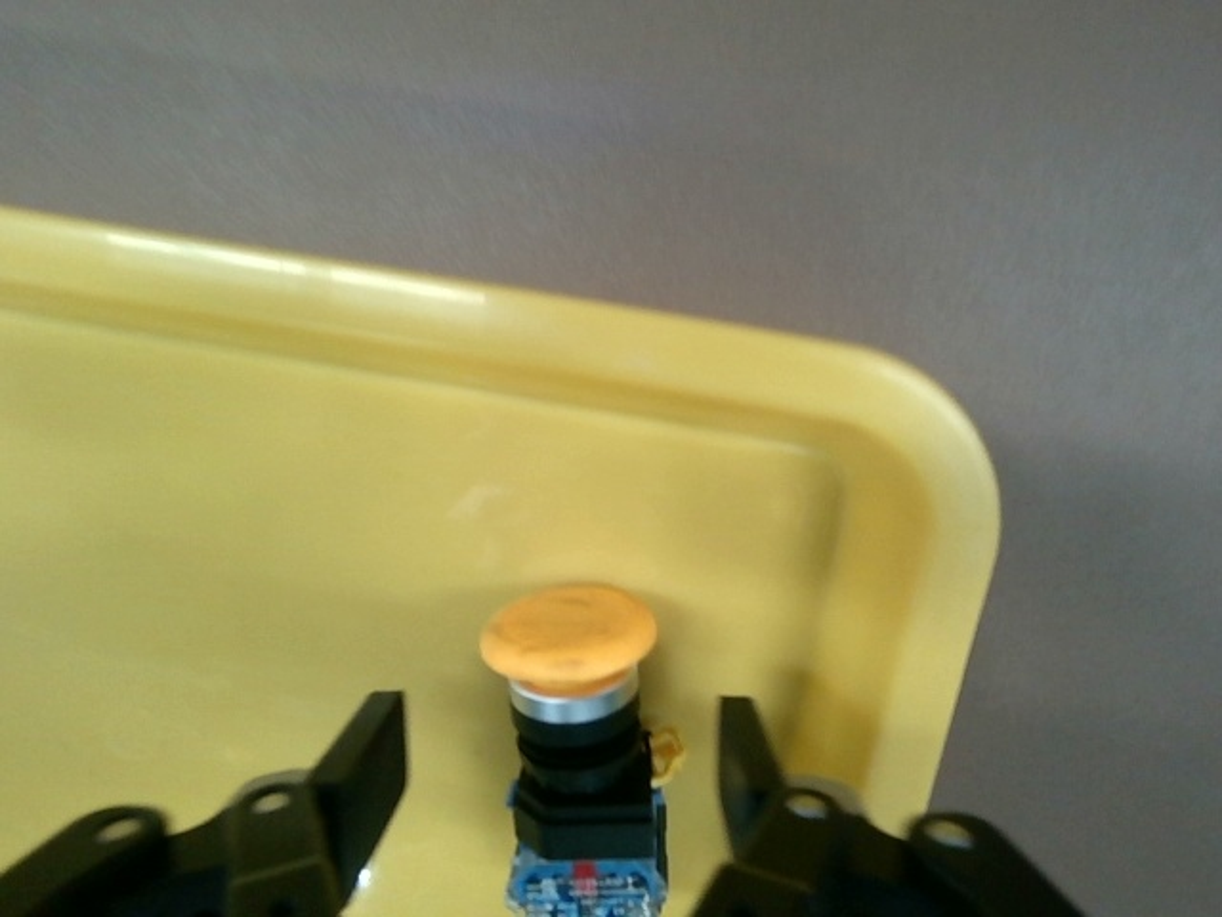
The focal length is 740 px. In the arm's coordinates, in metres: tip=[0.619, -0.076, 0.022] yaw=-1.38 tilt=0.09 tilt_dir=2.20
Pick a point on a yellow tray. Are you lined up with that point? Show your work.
Yellow tray: pixel (287, 469)
Where the gripper would land: (567, 730)
Gap right in the image: about -0.072 m
Gap up in the image: about 0.056 m
Image right, in the arm's axes = (cos(yaw), sin(yaw)) = (cos(-1.38), sin(-1.38)) = (0.190, -0.982)
Image up, in the arm's axes = (-sin(yaw), cos(yaw)) = (0.982, 0.190)
Move = gap right * image right + gap up * image up = -0.072 * (0.190, -0.982) + 0.056 * (0.982, 0.190) = (0.041, 0.081) m
Goal = tip + move = (0.619, -0.076) + (0.041, 0.081) = (0.660, 0.005) m
Distance to move = sqrt(0.041^2 + 0.081^2) = 0.091 m
Lined up (within 0.02 m)? 0.091 >= 0.02, so no
